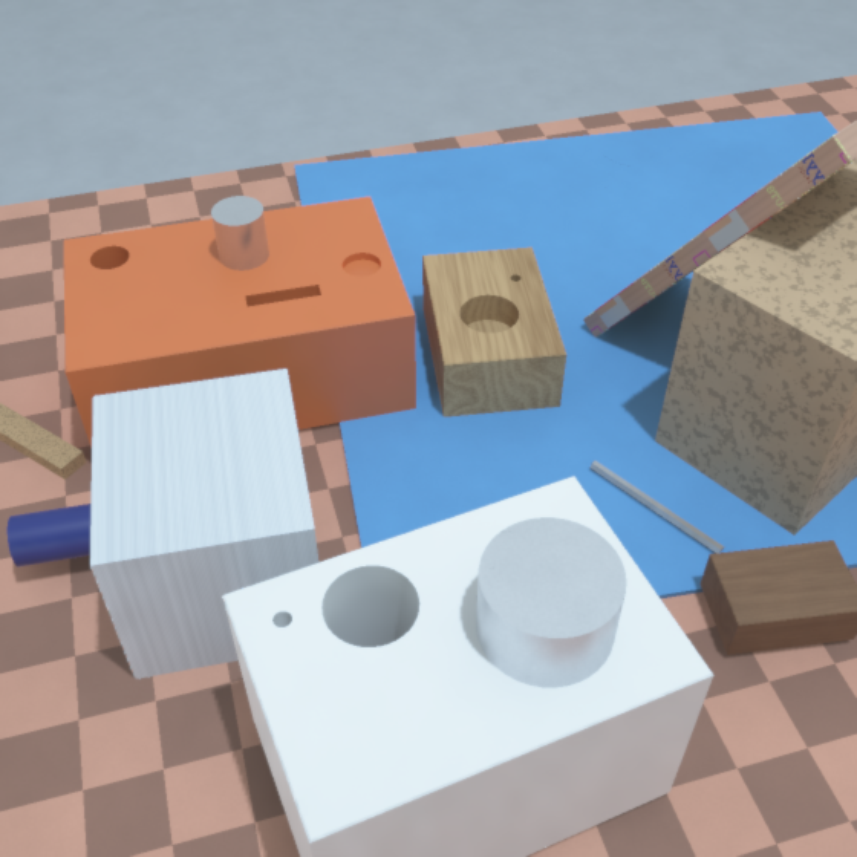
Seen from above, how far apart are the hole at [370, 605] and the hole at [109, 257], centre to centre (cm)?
21.2
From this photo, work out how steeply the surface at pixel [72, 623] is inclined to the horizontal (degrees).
0
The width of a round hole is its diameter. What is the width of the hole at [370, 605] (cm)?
2.7
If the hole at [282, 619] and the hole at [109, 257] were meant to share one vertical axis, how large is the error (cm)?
20.5
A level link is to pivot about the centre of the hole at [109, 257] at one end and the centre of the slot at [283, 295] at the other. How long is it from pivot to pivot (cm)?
7.6
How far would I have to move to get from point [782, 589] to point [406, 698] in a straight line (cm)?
15.0
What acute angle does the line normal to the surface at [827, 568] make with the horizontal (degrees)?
90
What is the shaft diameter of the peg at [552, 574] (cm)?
3.7
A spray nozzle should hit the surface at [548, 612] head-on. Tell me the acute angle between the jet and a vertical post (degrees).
0
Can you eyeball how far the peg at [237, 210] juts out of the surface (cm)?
2.1
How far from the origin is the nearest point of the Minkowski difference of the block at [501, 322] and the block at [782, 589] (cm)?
9.9
